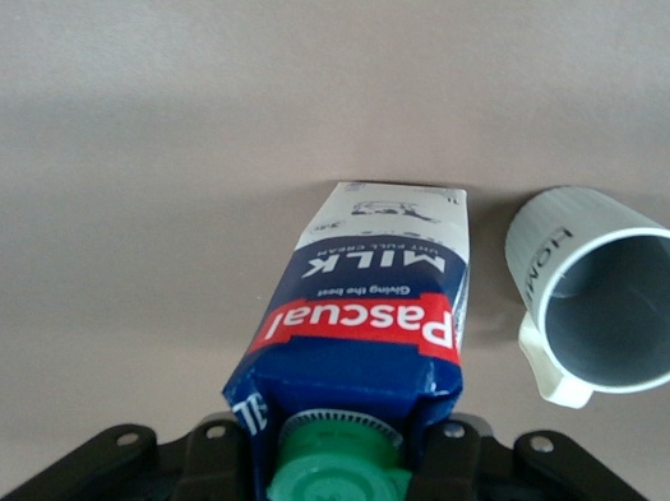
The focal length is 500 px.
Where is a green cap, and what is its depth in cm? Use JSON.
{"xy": [340, 476], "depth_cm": 11.0}
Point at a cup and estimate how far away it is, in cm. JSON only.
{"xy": [624, 295], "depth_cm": 28.1}
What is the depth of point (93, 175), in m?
0.309
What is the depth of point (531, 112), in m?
0.287
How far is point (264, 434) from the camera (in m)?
0.119
